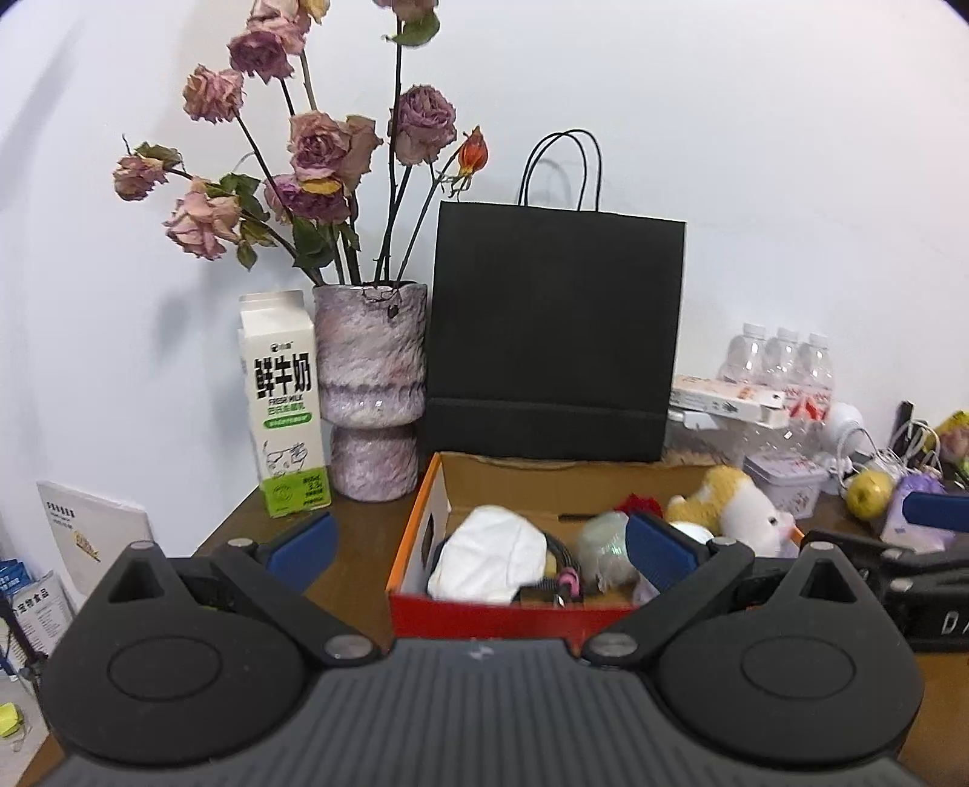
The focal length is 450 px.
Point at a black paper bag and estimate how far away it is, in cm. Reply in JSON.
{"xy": [555, 333], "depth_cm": 44.1}
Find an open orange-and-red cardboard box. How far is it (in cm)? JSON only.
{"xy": [412, 545], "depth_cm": 30.4}
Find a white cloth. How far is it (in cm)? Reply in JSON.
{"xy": [489, 560], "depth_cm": 32.2}
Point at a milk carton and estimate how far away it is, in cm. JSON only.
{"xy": [282, 403], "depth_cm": 42.0}
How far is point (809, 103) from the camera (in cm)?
43.1
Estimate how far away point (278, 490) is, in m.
0.438
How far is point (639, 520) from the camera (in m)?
0.129
